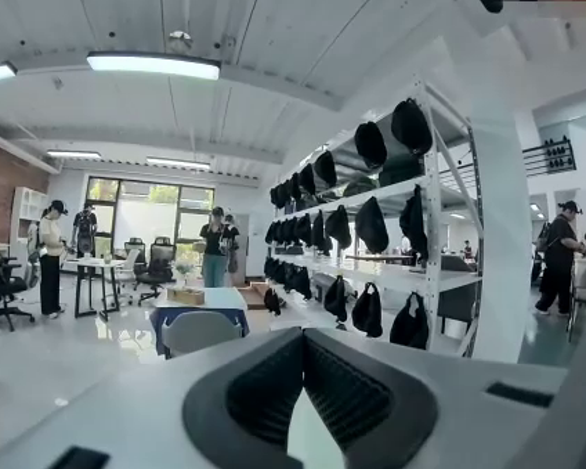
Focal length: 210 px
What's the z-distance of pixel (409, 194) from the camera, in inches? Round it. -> 33 inches
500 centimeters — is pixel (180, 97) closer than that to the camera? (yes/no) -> Yes
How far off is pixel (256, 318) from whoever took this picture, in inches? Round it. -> 117 inches
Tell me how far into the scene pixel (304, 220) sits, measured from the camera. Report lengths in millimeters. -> 1559 millimeters
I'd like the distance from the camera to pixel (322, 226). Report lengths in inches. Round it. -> 54 inches
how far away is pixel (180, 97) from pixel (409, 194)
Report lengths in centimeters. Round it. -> 277 centimeters
